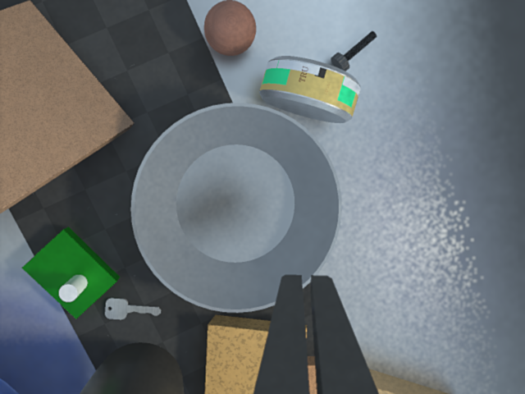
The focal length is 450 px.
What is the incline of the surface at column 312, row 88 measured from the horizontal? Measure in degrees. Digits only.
7
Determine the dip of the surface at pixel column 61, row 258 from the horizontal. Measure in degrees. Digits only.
0
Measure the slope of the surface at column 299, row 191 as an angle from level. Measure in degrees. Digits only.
50
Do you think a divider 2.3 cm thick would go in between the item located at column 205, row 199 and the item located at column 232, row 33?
Yes
